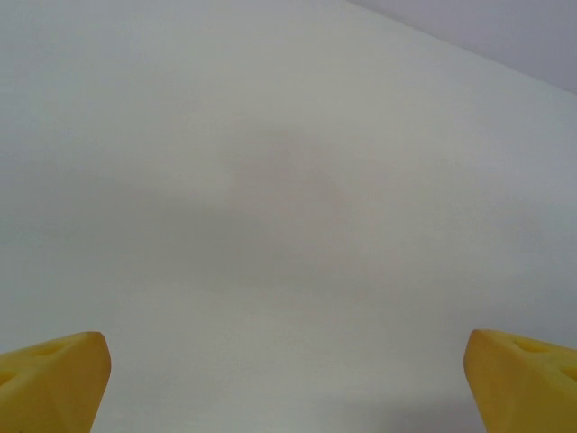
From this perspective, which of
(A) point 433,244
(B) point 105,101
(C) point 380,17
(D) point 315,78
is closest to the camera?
(B) point 105,101

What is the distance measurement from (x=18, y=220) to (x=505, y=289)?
44.4cm

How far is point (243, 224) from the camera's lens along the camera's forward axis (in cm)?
30.7

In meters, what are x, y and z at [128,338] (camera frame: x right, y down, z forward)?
(-0.109, 0.085, 0.245)

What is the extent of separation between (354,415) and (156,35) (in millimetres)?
401

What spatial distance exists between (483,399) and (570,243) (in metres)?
0.453

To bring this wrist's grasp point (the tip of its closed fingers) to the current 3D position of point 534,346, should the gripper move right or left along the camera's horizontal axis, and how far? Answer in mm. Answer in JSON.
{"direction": "right", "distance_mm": 54}

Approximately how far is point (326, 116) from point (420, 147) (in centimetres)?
12.0

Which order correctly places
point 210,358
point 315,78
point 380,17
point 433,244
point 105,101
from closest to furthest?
point 210,358
point 105,101
point 433,244
point 315,78
point 380,17

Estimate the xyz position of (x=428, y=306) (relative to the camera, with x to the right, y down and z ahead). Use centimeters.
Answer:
(13.4, 8.4, 32.9)

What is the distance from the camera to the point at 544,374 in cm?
6.7

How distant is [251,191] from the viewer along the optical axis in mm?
323

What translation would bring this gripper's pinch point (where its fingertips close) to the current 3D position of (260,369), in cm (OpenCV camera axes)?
(-2.1, 7.9, 16.9)

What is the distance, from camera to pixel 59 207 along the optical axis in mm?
267

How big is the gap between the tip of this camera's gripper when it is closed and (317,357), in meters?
0.202

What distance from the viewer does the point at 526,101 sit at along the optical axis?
0.528m

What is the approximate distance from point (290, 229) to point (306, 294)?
59 mm

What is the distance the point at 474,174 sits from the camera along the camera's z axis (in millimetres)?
425

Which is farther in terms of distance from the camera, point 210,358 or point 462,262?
point 462,262

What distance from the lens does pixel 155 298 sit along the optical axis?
0.261 metres

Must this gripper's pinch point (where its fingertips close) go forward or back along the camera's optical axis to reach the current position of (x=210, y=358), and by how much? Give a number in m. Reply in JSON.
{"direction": "forward", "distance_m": 0.162}

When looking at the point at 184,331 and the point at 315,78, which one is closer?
the point at 184,331

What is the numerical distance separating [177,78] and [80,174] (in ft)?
0.447

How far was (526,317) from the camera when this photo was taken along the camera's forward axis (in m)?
0.359

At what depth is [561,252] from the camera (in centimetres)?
41.5

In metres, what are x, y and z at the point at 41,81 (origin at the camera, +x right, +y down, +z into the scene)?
(-0.213, -0.118, 0.306)

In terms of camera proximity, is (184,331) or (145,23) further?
(145,23)
